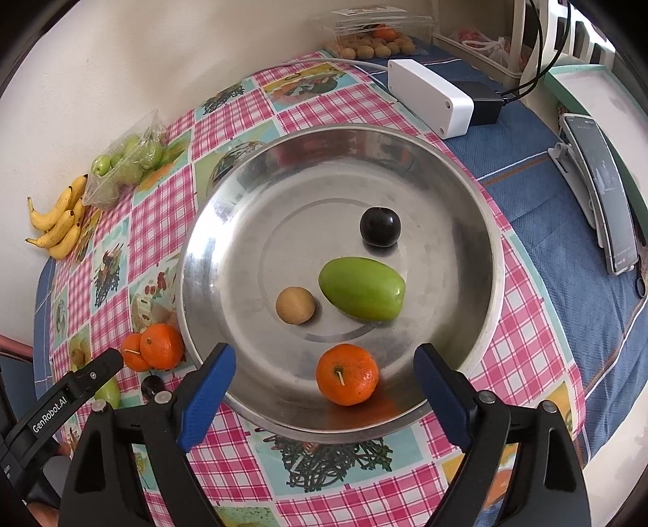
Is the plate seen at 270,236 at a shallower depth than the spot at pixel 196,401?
no
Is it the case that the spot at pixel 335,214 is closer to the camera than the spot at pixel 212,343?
no
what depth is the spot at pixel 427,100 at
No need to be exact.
18 centimeters
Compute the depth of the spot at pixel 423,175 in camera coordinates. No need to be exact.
17 centimeters
